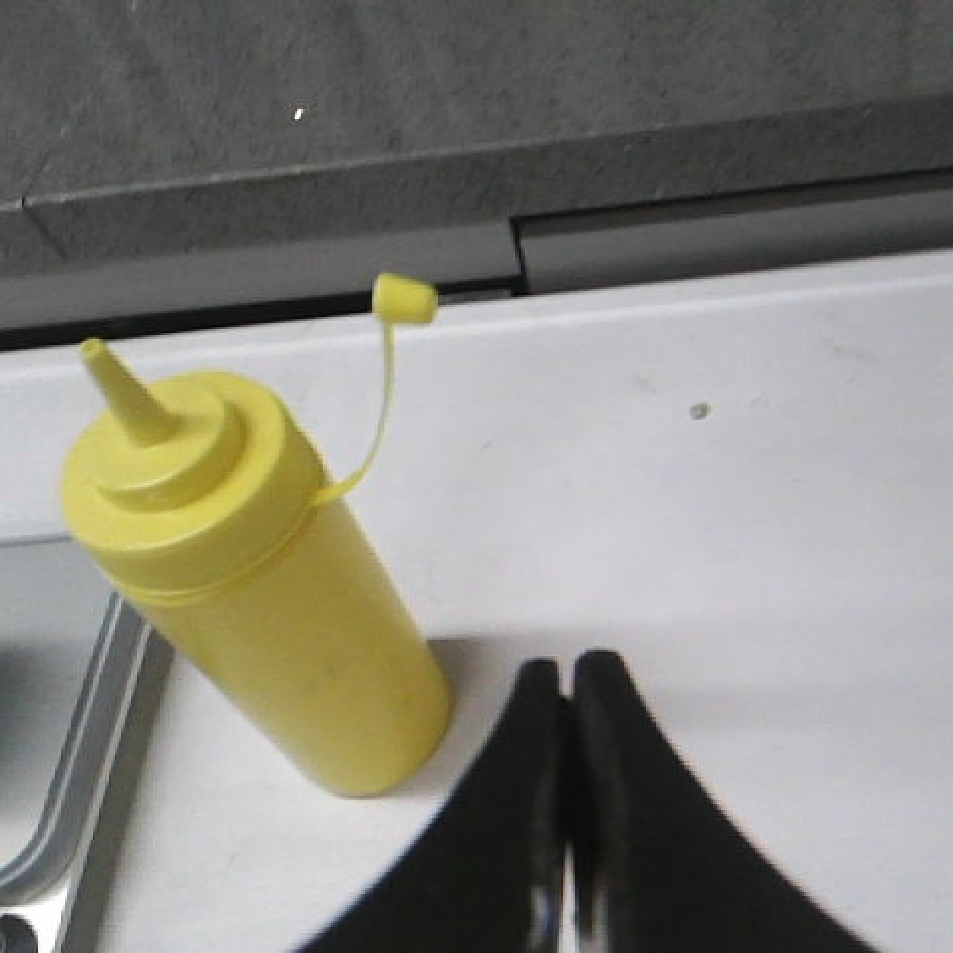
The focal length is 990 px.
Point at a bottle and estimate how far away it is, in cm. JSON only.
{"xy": [200, 499], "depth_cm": 23.9}
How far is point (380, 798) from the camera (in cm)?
35.6
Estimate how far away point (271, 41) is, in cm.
53.9
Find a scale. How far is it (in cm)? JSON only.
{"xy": [31, 796], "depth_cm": 33.9}
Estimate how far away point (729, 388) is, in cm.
45.7
